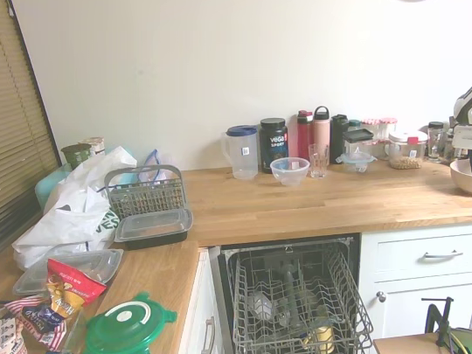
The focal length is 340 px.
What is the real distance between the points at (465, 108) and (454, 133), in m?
0.219
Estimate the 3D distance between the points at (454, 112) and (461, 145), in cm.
20.0
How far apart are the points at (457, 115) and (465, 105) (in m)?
0.063
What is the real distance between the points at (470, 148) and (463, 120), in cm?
20.2
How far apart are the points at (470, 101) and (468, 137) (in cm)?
27.1
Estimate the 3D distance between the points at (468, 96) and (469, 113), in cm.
6.3
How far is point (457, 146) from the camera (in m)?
1.281
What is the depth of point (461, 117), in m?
1.106
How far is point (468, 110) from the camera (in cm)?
106.7
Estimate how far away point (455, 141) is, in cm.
127.5
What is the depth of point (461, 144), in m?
1.271
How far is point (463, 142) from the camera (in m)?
1.265
